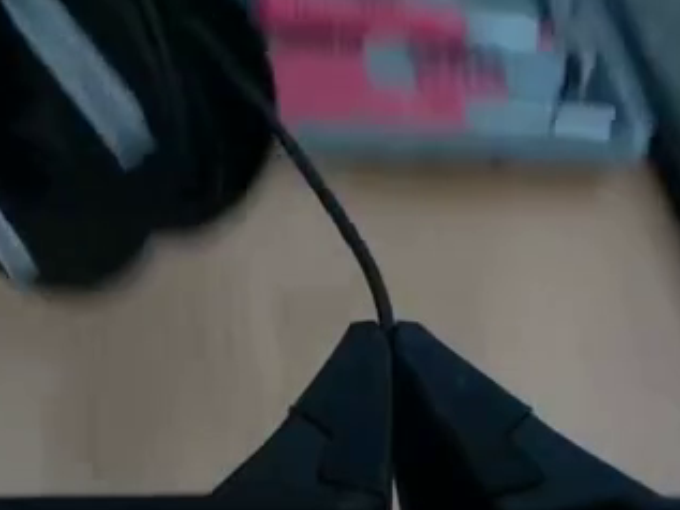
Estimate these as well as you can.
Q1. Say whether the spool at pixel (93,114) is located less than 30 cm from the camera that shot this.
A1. Yes.

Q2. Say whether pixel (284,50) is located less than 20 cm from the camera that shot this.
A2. No.

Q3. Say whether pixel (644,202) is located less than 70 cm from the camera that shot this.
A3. Yes.

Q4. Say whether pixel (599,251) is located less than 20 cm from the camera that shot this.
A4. No.

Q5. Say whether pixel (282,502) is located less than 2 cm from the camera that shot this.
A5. No.

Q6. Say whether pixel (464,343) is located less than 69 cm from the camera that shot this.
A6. Yes.

